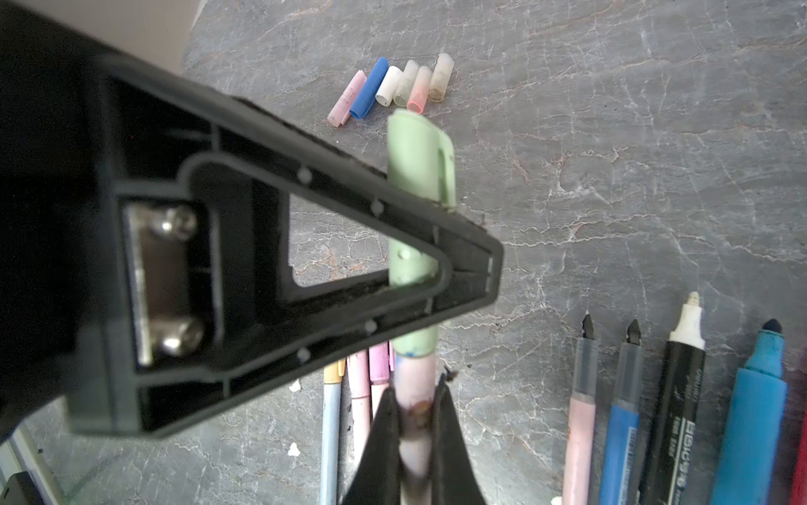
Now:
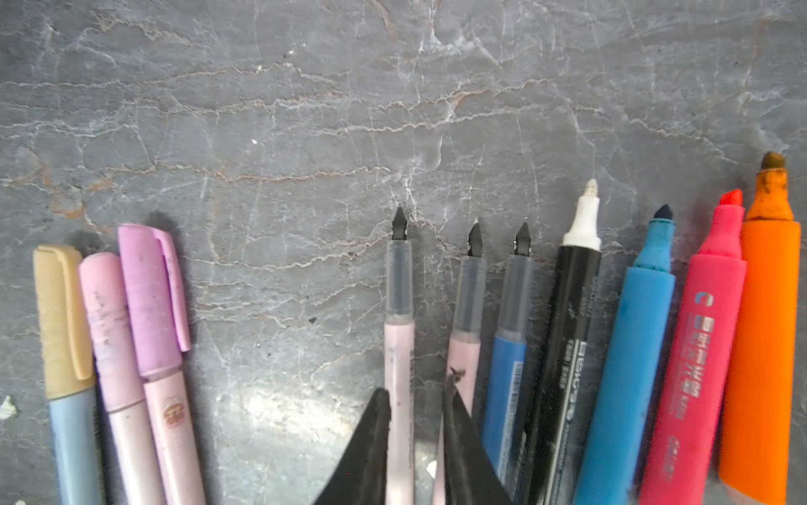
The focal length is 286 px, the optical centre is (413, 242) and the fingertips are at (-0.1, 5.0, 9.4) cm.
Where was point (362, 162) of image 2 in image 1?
[507, 264]
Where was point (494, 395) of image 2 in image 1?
[611, 452]
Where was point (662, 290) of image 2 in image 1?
[773, 392]
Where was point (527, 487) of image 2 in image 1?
out of view
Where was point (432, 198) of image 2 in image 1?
[557, 293]
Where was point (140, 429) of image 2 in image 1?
[366, 412]
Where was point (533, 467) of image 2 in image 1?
out of view
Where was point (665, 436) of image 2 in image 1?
out of view
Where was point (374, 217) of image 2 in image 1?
[514, 302]
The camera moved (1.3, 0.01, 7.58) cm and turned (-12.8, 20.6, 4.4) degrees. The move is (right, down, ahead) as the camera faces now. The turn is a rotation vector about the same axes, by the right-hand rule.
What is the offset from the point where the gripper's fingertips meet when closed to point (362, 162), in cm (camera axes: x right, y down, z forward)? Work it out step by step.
Match in image 1: (507, 264)
Lens distortion: small
Corrected for the turn = (507, 264) rotated by (12.8, -20.6, -4.4) degrees = (400, 197)
Disparity in x = 400 − 362 = 38 px
Pixels from centre = 400 − 413 = -13 px
Depth = (focal length × move right − pixels from centre × move ahead) / disparity = (286 × 1.3 − (-13) × 7.58) / 38 = (371.8 − (-98.54)) / 38 = 470.34 / 38 = 12.4 cm
Right of the camera ≈ -2.2 cm
Down from the camera ≈ -3.3 cm
From the fingertips = (right, down, depth) − fingertips = (-2.2, -3.3, 12.4) − (-0.1, 5.0, 9.4) = (-2.1, -8.3, 3.0) cm
Would the fingertips close on that exact spot? no
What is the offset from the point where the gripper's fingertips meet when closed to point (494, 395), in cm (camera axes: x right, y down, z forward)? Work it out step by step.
Match in image 1: (611, 452)
Lens distortion: small, but non-square pixels can throw off triangulation
Depth ≈ 10.8 cm
Right of the camera ≈ 3.0 cm
Down from the camera ≈ 5.4 cm
From the fingertips = (right, down, depth) − fingertips = (3.0, 5.4, 10.8) − (-0.1, 5.0, 9.4) = (3.1, 0.4, 1.4) cm
Would the fingertips close on that exact spot? maybe
